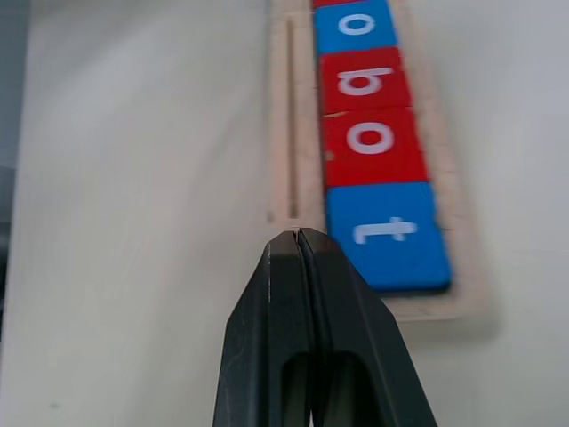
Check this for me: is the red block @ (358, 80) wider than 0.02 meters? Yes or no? Yes
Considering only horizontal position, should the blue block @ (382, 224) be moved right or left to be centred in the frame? left
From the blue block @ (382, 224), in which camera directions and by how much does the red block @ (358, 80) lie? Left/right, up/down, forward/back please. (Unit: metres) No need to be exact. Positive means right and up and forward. 0.00, 0.05, 0.03
